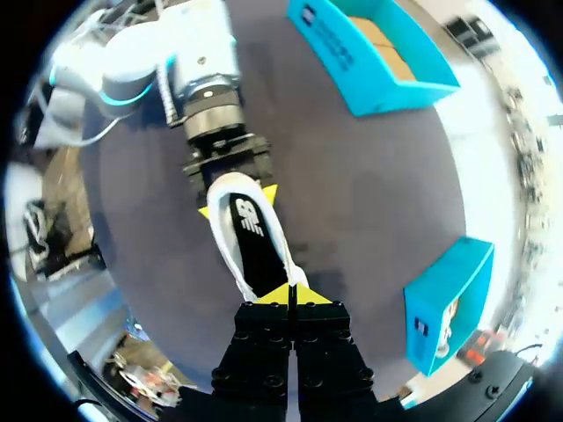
1. Give the 3D distance separating point [372, 113] and point [292, 363].
1. 40.1 inches
2. 23.6 inches
2. 23.6 inches
2. What depth would a depth sensor at the camera report for point [398, 310]?
1. 28.8 inches
2. 15.1 inches
2. 15.1 inches
3. Depth estimate for point [388, 306], please.
1. 14.7 inches
2. 9.2 inches
3. 23.5 inches
4. 5.8 inches
1. 14.7 inches
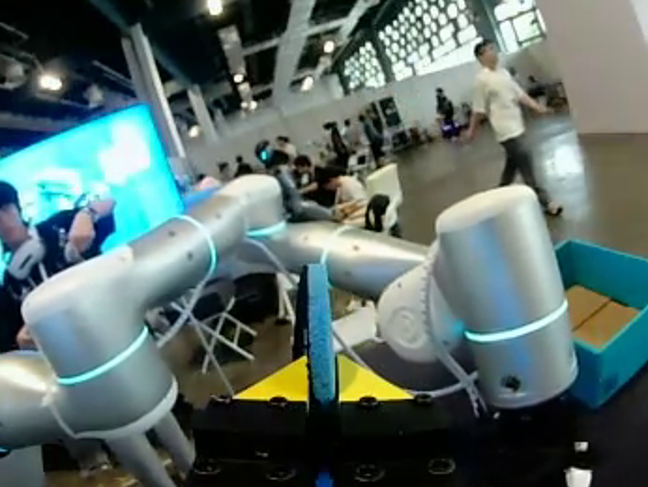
4. Give the 3D distance separating point [630, 203] and point [130, 283].
1. 142.6 inches
2. 70.5 inches
3. 288.6 inches
1. 142.6 inches
5. What depth would a depth sensor at the camera report for point [633, 94]?
1. 80.3 inches
2. 151.5 inches
2. 151.5 inches
6. Depth estimate for point [57, 98], please.
1. 208.5 inches
2. 414.0 inches
1. 208.5 inches
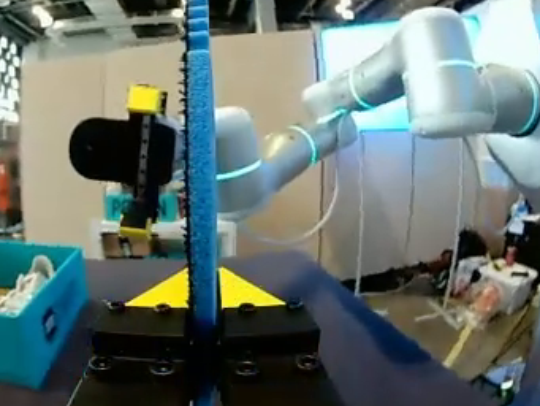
7. Give the 3D distance separating point [368, 40] and point [75, 183].
1. 91.8 inches
2. 158.9 inches
1. 91.8 inches
8. What depth would a depth sensor at the camera report for point [163, 229]?
1. 46.5 inches
2. 70.8 inches
2. 70.8 inches
9. Depth estimate for point [277, 221], please.
1. 139.6 inches
2. 92.1 inches
2. 92.1 inches
